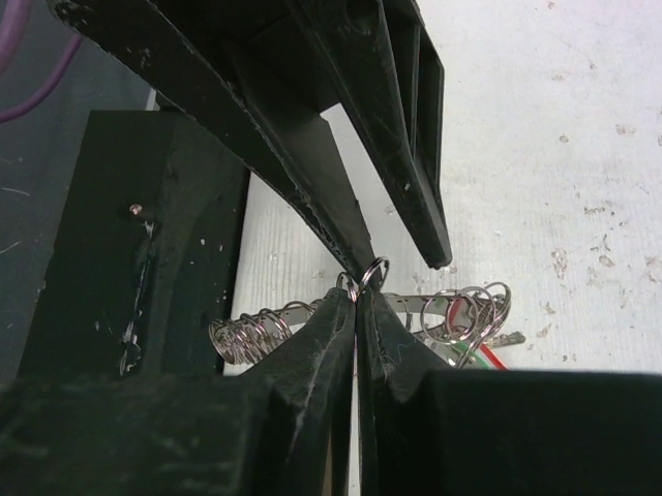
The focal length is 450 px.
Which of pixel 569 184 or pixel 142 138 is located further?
pixel 142 138

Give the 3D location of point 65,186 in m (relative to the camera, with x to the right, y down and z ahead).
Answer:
(-0.202, -0.047, 0.357)

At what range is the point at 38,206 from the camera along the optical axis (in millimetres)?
353

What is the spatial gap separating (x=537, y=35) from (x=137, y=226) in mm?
358

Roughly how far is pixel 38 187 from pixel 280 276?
8.05 inches

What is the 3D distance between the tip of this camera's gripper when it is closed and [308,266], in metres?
0.171

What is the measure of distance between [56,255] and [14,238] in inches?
1.51

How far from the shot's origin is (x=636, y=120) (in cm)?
33.3

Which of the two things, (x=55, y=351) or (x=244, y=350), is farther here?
(x=55, y=351)

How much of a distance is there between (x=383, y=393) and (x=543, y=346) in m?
0.256

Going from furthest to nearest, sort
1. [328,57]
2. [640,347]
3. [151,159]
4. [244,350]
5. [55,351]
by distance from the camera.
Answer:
1. [151,159]
2. [55,351]
3. [640,347]
4. [244,350]
5. [328,57]

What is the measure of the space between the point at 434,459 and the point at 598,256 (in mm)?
322

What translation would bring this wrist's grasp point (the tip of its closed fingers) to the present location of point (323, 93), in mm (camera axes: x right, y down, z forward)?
(-11, -75, 18)

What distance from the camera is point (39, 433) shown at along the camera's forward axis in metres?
0.033

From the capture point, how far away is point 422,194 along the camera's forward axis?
0.130 metres

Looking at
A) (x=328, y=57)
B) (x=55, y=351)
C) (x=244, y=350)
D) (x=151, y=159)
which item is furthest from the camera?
(x=151, y=159)

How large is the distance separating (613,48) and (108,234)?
0.430m

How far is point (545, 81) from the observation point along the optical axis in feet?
1.153

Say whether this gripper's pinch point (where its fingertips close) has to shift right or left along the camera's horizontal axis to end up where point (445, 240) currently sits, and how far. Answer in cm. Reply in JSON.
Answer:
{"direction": "right", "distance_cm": 2.8}

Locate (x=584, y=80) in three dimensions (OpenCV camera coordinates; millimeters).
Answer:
(207, -137, 349)

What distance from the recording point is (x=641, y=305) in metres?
0.286

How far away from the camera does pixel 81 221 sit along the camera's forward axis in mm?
344

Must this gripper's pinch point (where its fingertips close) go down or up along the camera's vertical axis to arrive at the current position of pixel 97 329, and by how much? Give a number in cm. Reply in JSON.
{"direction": "down", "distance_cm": 3.7}

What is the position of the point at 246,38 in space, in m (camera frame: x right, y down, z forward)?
(-0.025, -0.064, 0.138)

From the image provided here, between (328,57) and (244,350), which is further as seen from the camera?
(244,350)

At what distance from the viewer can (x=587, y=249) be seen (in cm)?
30.2

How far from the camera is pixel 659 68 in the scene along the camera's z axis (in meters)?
0.347
